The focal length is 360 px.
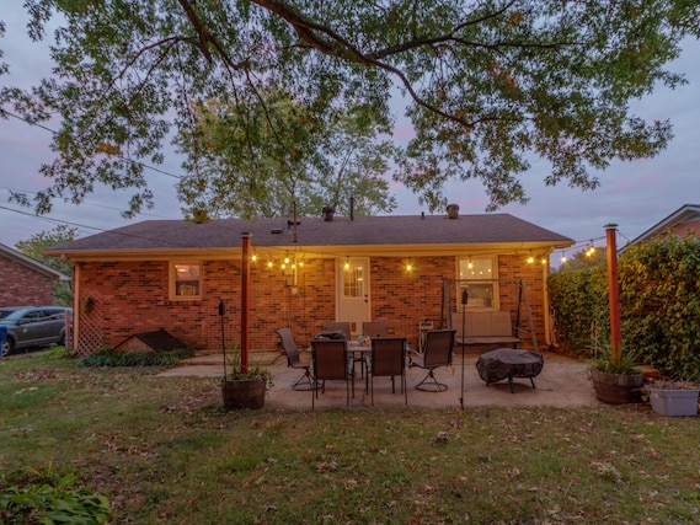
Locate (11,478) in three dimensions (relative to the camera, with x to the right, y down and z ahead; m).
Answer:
(-2.94, 1.89, 3.22)

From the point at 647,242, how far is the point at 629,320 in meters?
1.34

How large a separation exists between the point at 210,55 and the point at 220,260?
19.4 feet

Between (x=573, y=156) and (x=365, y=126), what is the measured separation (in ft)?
11.3

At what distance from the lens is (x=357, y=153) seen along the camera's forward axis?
65.3 ft

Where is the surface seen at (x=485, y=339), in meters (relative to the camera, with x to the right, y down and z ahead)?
(3.29, 1.88, 8.49)

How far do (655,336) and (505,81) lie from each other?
4567 millimetres

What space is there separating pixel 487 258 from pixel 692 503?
7724 millimetres

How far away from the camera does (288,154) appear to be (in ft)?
22.0

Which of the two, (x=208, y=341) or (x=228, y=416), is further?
(x=208, y=341)

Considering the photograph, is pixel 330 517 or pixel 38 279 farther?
pixel 38 279

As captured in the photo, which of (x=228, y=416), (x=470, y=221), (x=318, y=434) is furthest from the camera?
(x=470, y=221)

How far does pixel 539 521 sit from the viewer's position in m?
2.57

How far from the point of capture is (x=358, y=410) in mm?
5147

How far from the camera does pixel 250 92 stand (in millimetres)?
6253

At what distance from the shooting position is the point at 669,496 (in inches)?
110

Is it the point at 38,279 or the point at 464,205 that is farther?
the point at 38,279

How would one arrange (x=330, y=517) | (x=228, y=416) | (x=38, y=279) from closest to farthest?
(x=330, y=517)
(x=228, y=416)
(x=38, y=279)

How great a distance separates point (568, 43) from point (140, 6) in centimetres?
610

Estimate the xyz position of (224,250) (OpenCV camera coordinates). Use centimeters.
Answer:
(-340, -33, 984)

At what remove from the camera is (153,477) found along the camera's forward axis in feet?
11.2

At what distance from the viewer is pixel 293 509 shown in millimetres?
2823

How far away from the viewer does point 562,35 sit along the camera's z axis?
15.6ft
